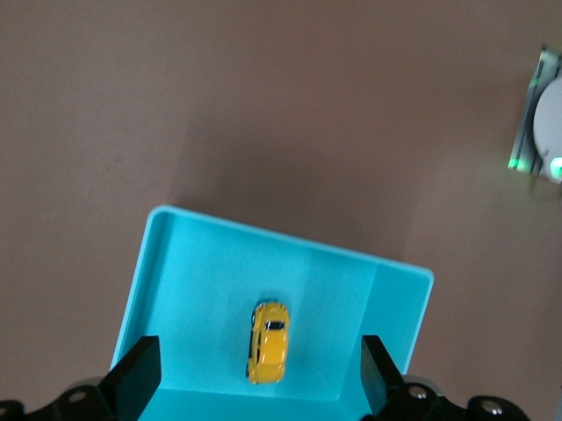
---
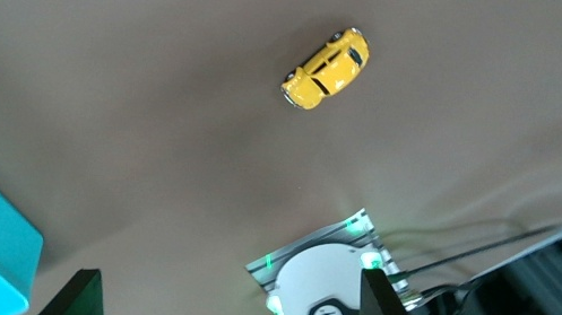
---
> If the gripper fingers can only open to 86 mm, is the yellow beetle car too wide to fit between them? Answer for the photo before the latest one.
no
